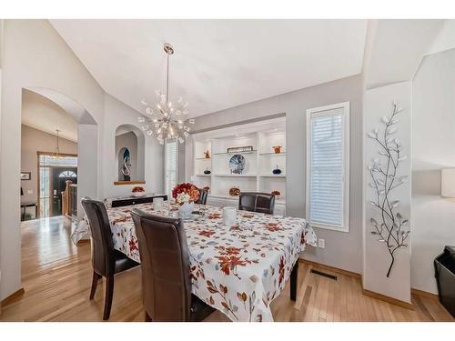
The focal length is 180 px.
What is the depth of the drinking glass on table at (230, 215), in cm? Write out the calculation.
Edge pixels: (229, 207), (229, 227)
True size ≈ 17.6 cm
Size in pixels = 227 − 207 = 20 px
Depth = focal length × true size / size in pixels = 180 × 17.6 / 20 = 158.4 cm
